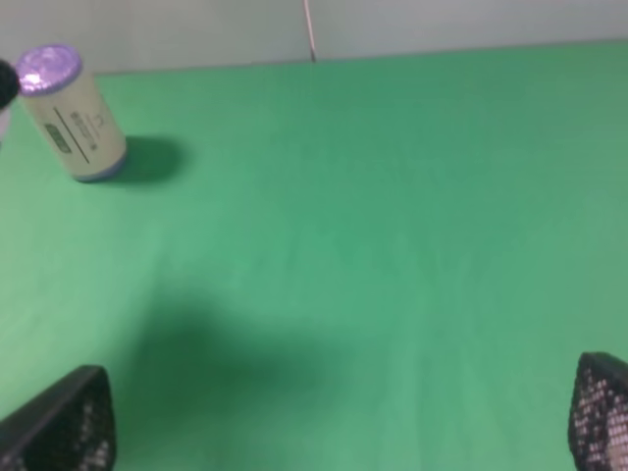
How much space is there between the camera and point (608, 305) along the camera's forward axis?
0.425m

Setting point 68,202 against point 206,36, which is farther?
point 206,36

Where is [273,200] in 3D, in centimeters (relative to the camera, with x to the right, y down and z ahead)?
(-3.5, -3.5, 53.4)

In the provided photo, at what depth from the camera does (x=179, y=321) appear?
0.466 m

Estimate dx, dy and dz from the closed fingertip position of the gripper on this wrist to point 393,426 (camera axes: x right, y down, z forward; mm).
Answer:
(50, 92, 272)

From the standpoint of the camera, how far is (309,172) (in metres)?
0.552

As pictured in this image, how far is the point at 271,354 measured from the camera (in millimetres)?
437

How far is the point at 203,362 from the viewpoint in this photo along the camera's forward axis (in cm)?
44.0

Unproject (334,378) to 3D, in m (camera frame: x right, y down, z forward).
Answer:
(0.016, 0.098, 0.419)

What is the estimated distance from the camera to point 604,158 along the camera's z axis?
51.2cm

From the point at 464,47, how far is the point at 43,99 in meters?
0.417

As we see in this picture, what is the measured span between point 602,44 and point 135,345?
1.765ft

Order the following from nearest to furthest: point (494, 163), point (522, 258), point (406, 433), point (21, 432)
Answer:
point (21, 432) → point (406, 433) → point (522, 258) → point (494, 163)

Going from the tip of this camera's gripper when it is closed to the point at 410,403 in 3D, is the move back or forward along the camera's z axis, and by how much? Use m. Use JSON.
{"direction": "forward", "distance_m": 0.280}

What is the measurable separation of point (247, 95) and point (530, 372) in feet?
1.319

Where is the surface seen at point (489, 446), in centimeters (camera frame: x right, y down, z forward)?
(11.2, 13.0, 37.5)

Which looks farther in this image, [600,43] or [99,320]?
[600,43]

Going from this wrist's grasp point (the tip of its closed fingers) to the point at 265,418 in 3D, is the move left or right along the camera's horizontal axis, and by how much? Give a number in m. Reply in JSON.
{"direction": "left", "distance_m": 0.036}

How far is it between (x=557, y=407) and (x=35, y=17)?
0.627 metres

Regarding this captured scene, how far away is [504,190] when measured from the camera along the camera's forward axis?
0.505m

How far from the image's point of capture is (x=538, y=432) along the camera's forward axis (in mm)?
377

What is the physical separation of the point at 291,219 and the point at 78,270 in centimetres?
18.9

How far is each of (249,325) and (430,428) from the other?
0.153 m

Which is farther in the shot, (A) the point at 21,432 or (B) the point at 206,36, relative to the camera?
(B) the point at 206,36

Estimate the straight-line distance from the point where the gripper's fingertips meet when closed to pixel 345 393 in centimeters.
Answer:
30.1

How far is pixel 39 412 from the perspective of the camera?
0.332 ft

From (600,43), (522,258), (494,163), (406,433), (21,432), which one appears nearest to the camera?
(21,432)
